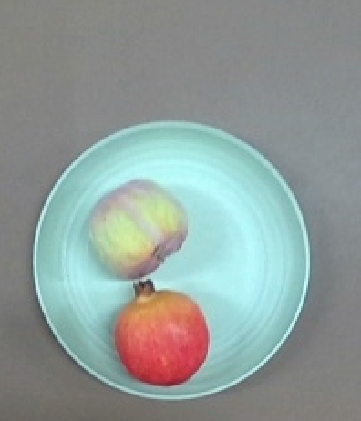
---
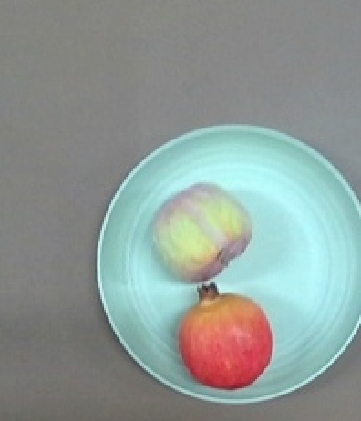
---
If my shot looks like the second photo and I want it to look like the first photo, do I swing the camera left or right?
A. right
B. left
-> A. right
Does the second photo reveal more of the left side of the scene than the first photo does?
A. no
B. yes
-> B. yes
